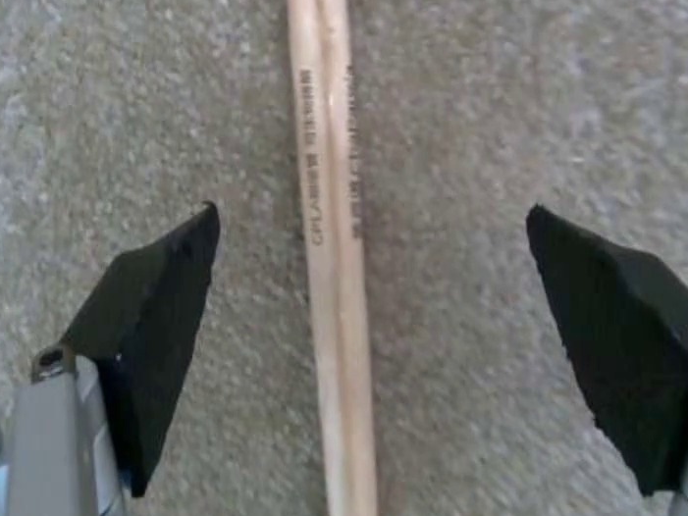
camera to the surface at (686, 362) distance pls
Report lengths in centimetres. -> Around 8.1 centimetres.
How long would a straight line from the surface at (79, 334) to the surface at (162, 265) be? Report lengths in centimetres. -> Around 1.9 centimetres.
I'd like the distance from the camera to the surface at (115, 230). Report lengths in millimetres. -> Around 147 millimetres.
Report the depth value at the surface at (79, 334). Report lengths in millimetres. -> Around 85 millimetres.
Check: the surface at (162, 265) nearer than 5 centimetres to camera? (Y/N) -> N.
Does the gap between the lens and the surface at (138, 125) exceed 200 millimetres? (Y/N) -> N.
